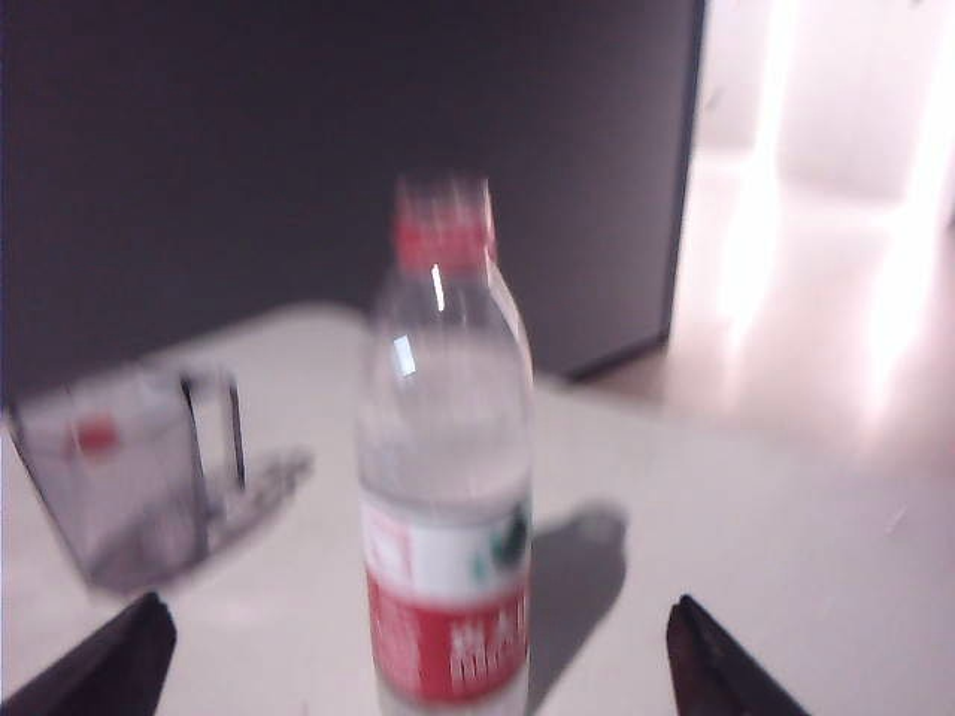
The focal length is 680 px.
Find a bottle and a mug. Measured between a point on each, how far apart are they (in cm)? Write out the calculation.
Bottle: pixel (449, 464), depth ≈ 21.8 cm
Mug: pixel (127, 478), depth ≈ 33.0 cm
Offset across the image ≈ 16.3 cm
Depth offset = 33.0 − 21.8 = 11.2 cm
Straight-line distance = √(offset across the image² + depth offset²) = √(16.3² + 11.2²) = 19.8 cm
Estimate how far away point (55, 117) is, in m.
1.010
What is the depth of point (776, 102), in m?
5.038
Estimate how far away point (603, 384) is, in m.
2.316
